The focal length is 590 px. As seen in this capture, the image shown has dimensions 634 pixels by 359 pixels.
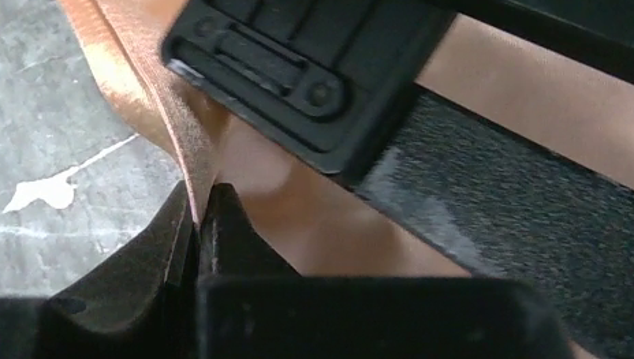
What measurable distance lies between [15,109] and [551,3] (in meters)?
0.22

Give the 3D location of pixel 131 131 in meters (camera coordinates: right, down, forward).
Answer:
(-0.069, -0.018, 0.213)

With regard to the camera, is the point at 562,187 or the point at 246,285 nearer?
the point at 246,285

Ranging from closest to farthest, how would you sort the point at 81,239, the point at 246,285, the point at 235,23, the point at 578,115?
1. the point at 246,285
2. the point at 235,23
3. the point at 578,115
4. the point at 81,239

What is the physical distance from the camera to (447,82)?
7.16 inches

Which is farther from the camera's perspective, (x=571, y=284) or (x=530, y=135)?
(x=530, y=135)

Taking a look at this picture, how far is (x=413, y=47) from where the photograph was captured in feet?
0.31

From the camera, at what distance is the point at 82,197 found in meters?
0.21

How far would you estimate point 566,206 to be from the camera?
8.8 cm

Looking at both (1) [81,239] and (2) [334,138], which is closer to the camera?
(2) [334,138]

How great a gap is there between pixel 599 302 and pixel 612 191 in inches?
0.58

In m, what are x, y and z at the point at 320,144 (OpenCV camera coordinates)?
(0.000, -0.006, 0.099)

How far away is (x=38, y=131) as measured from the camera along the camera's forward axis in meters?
0.22

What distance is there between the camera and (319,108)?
9.7 centimetres

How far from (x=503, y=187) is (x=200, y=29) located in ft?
0.20

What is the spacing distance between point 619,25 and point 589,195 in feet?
0.09

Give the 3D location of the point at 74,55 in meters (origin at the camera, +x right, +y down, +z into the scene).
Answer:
(-0.097, -0.049, 0.223)

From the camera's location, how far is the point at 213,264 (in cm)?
9.1

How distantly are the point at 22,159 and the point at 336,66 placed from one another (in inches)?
6.86

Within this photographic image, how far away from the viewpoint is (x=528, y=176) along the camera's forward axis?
3.56 inches

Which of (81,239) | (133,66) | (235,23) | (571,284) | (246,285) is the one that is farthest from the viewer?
(81,239)

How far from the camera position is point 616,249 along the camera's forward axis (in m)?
0.09

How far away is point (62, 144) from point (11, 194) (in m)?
0.03
